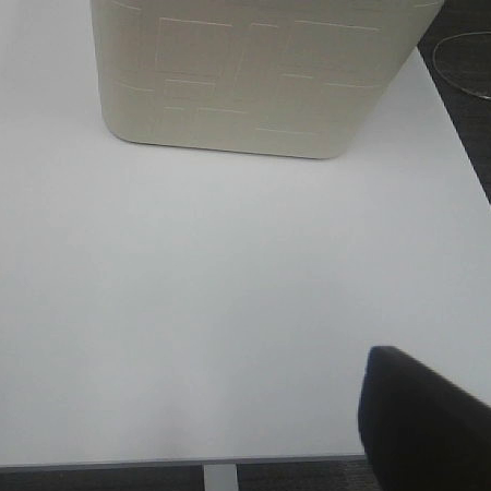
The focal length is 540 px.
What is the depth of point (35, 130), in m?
0.461
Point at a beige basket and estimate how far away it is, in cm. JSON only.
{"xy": [254, 71], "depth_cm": 36.3}
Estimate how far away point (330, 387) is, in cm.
34.9
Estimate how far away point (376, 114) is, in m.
0.527
